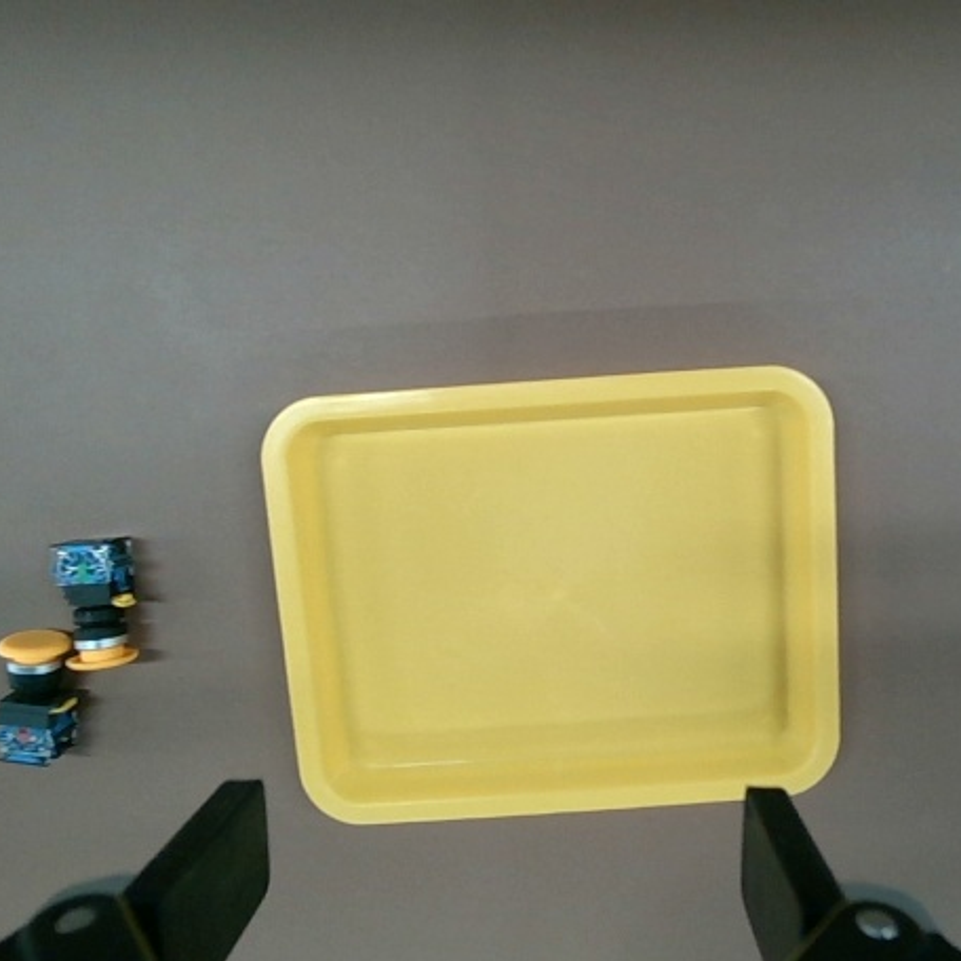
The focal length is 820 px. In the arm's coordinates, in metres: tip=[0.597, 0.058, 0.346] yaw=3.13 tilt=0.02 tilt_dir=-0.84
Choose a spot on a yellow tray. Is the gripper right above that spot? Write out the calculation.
Yellow tray: at (555, 591)
Spot straight below the gripper: (551, 547)
Gap right in the image ≈ 0.002 m
Gap up in the image ≈ -0.028 m
Image right, in the arm's axes = (cos(yaw), sin(yaw)) = (cos(3.13), sin(3.13)) = (-1.000, 0.012)
Image up, in the arm's axes = (-sin(yaw), cos(yaw)) = (-0.012, -1.000)
Move = gap right * image right + gap up * image up = 0.002 * (-1.000, 0.012) + (-0.028) * (-0.012, -1.000) = (-0.002, 0.028) m
Goal = tip + move = (0.597, 0.058) + (-0.002, 0.028) = (0.595, 0.086) m
Distance to move = sqrt((-0.002)^2 + 0.028^2) = 0.028 m
Lined up (within 0.02 m)? 0.028 >= 0.02, so no
